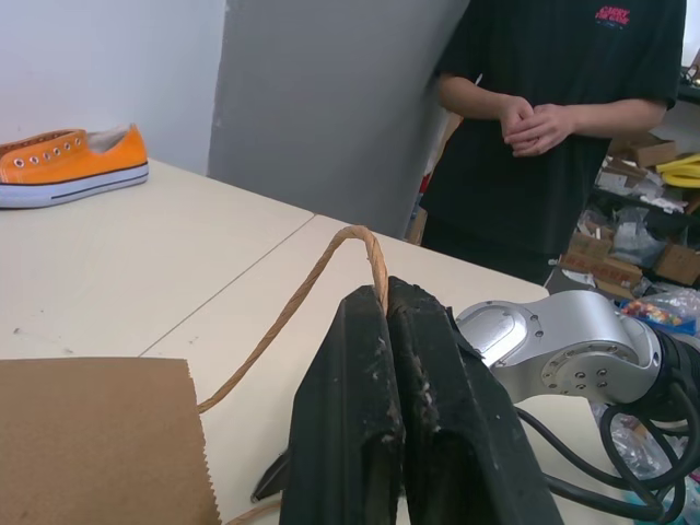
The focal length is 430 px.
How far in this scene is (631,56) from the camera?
839 mm

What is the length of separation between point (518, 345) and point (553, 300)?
0.140 feet

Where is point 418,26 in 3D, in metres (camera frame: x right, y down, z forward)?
(0.137, -0.497, 0.894)

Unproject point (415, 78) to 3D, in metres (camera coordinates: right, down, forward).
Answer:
(0.136, -0.407, 0.940)

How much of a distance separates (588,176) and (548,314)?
783mm

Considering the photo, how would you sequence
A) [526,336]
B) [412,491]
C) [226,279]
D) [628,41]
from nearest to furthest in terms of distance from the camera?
[412,491] < [526,336] < [226,279] < [628,41]

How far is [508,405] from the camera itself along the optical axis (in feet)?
0.21

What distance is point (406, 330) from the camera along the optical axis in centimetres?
7.2

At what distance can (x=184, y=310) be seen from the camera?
1.284ft

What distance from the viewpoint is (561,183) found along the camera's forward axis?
35.62 inches

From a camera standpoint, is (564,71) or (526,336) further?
(564,71)

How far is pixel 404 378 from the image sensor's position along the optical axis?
6.6cm

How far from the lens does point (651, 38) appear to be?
83.1cm

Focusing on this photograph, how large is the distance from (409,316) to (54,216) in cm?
54.0

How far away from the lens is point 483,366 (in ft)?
0.23

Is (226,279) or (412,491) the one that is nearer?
(412,491)

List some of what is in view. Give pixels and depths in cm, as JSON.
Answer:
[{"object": "black shirt", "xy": [536, 66], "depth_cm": 85.8}]

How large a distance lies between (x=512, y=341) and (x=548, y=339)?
21mm
